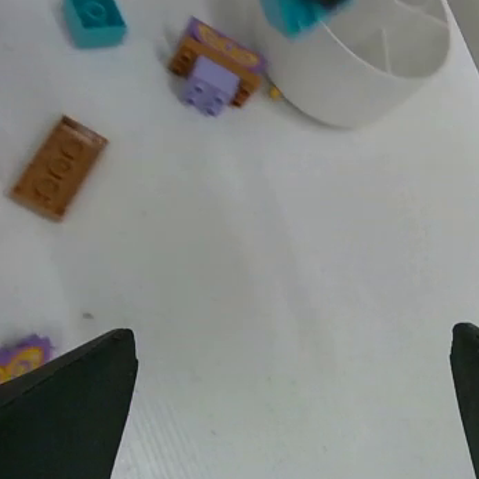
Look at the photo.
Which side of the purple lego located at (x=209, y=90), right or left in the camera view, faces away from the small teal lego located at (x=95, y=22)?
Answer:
Right.
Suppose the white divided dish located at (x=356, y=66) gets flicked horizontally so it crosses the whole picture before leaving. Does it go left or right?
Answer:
Left.
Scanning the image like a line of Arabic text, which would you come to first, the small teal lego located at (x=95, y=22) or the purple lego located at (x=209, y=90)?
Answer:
The purple lego.
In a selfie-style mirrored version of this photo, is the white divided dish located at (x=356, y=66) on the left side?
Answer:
Yes.
